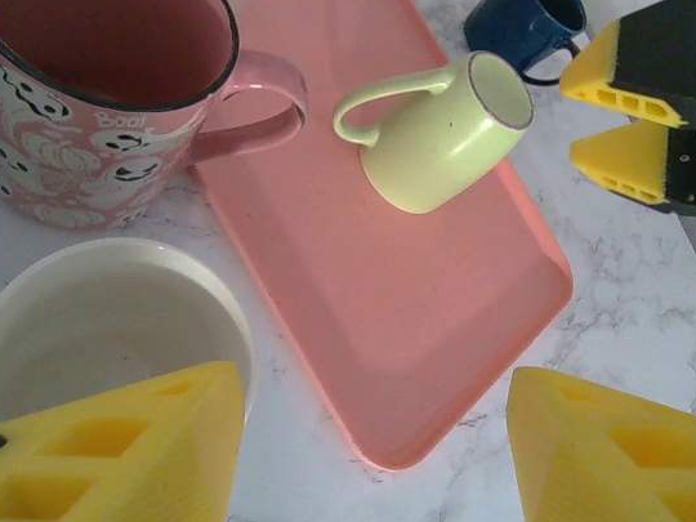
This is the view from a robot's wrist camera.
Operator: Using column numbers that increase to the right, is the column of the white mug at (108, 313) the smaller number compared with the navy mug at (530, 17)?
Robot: Yes
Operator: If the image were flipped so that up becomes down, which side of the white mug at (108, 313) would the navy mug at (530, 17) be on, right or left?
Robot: Right
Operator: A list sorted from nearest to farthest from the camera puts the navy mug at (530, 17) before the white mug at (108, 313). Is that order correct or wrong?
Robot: Wrong
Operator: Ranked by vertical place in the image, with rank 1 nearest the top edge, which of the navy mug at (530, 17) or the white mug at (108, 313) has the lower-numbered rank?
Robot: The navy mug
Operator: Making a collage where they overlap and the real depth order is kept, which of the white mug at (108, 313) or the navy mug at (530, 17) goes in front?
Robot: The white mug
